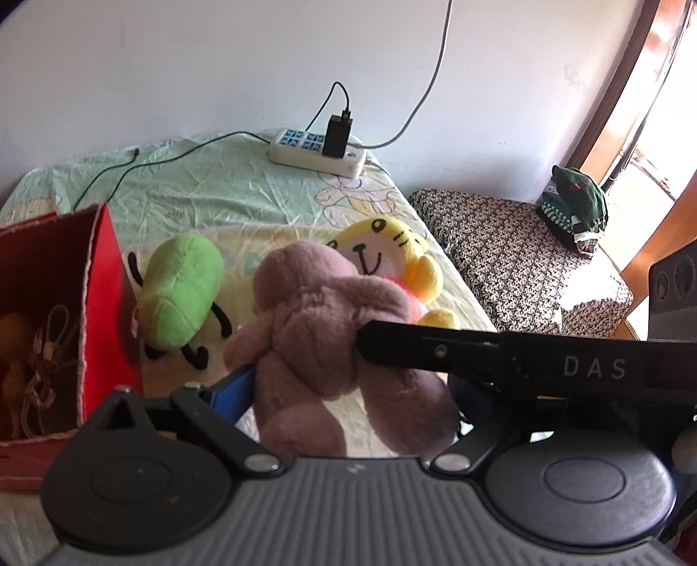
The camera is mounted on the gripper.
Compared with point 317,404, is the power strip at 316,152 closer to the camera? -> No
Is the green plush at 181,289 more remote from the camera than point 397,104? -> No
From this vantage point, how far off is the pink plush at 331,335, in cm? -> 13.2 cm
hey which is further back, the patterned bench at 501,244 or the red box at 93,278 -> The patterned bench
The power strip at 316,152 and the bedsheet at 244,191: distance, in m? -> 0.142 m
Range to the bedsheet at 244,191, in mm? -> 443 mm
